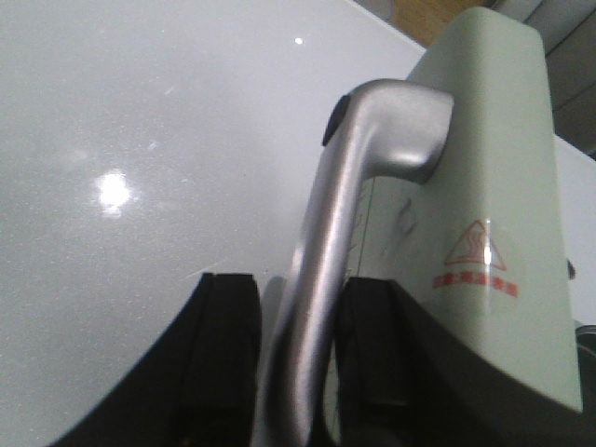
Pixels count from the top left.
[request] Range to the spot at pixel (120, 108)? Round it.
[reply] about 36cm
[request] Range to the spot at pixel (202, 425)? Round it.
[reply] about 7cm
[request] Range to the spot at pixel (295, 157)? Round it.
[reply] about 42cm
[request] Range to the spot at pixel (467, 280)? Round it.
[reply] about 12cm
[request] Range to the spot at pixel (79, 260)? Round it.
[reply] about 30cm
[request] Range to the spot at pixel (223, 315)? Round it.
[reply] about 9cm
